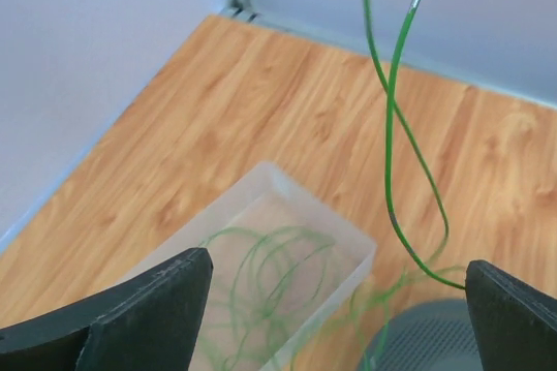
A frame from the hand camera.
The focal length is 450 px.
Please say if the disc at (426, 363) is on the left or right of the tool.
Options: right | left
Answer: right
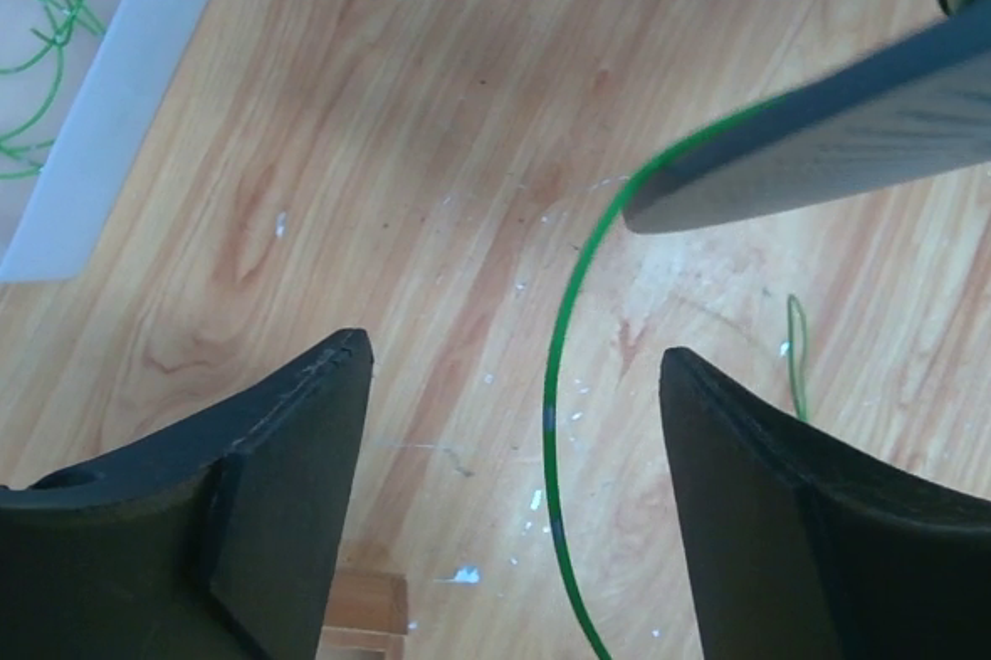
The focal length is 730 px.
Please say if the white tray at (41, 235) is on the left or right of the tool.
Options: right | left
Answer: left
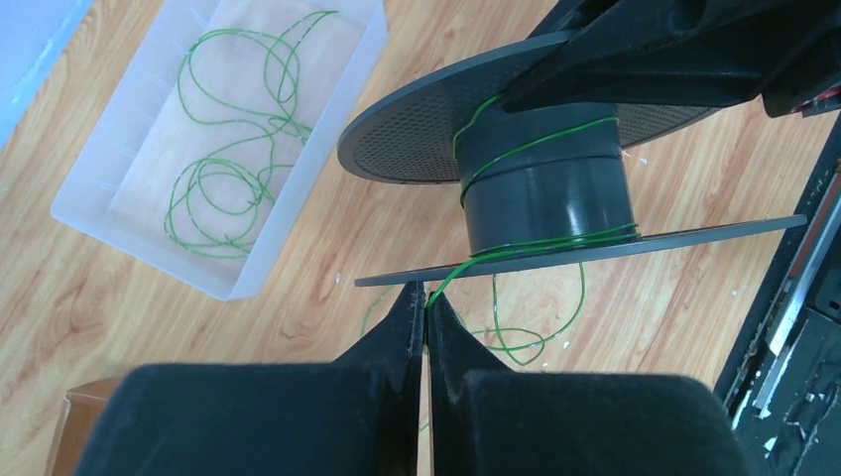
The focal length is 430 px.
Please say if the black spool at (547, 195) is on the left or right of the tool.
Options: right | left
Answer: right
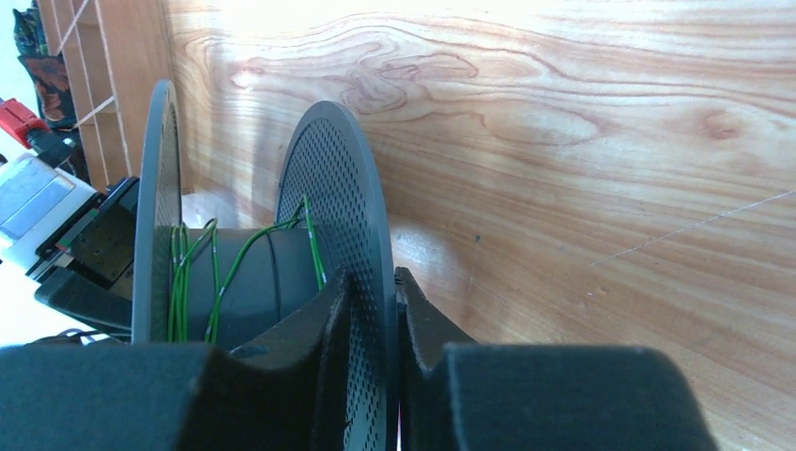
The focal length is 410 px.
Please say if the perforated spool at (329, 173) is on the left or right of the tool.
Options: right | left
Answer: left
